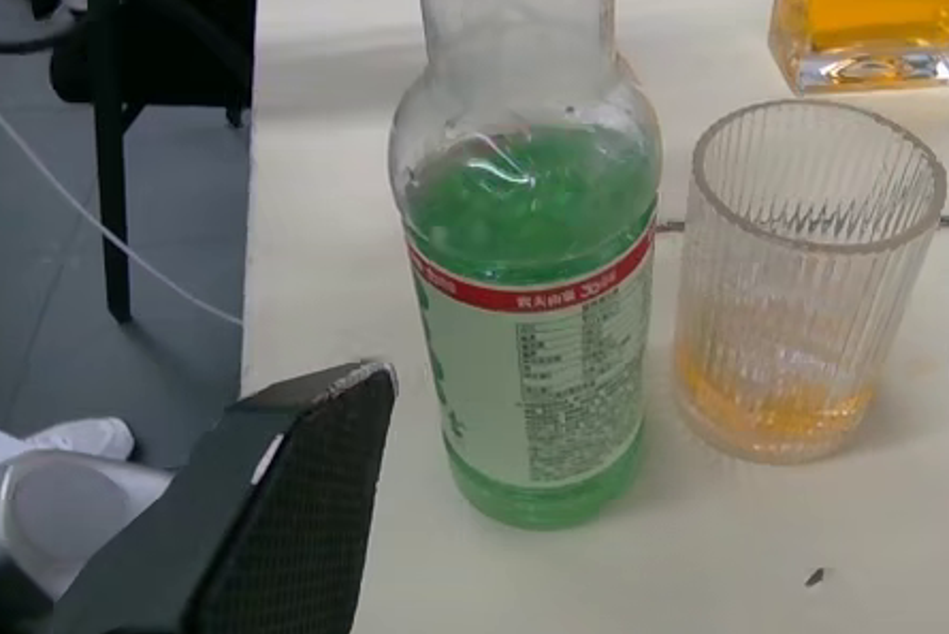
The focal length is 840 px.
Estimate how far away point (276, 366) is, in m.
0.29
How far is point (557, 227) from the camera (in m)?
0.17
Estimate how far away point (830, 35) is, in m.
0.40
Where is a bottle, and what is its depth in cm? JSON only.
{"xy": [525, 141], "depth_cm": 16.9}
